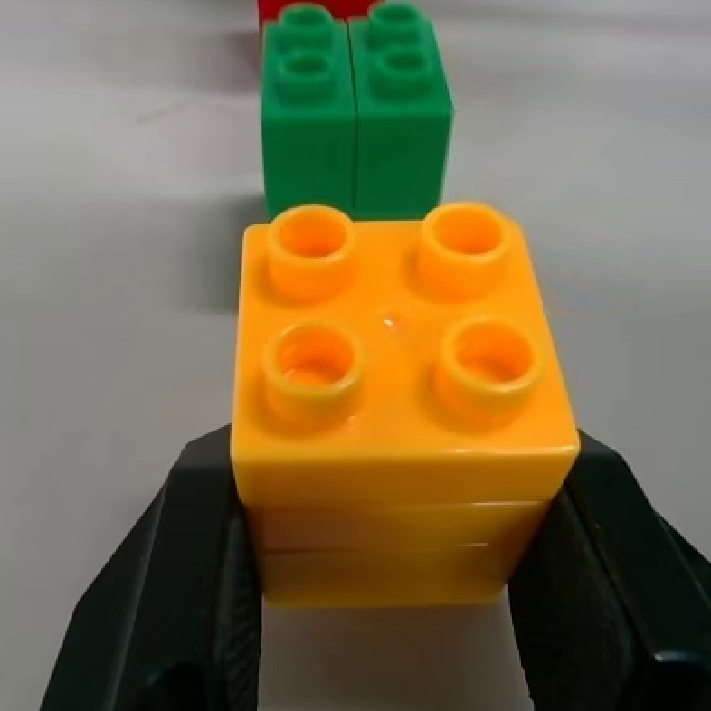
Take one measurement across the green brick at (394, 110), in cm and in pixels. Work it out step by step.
True span ≈ 1.6 cm
Edges: (358, 111), (451, 109)
Span in the image = √((451 - 358)² + (111 - 109)²) = 93 px
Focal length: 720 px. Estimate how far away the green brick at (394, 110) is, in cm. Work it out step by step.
Depth = focal length × true span / span in the image = 720 × 1.6 / 93 = 12.4 cm
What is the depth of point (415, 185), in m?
0.133
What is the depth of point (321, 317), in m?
0.077
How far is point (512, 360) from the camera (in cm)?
7.1
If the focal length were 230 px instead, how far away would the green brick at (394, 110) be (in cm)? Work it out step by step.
Depth = focal length × true span / span in the image = 230 × 1.6 / 93 = 4.0 cm
